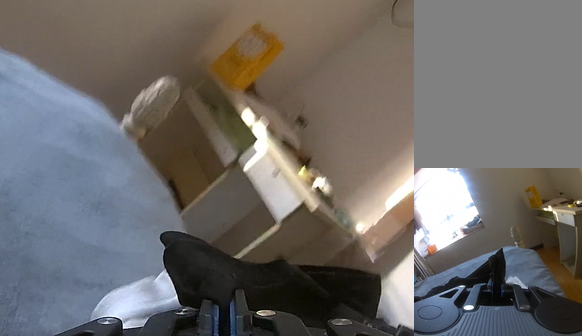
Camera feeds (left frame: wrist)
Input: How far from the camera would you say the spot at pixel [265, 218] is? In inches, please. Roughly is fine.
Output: ~40 in
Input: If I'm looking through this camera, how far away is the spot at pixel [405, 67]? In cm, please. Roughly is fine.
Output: ~134 cm
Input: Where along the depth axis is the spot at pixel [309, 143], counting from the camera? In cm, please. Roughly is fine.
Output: ~147 cm
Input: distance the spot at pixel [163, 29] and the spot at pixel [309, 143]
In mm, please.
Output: ~787 mm
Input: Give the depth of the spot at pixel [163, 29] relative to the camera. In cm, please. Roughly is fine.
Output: ~127 cm
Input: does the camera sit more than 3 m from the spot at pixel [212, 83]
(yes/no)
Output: no
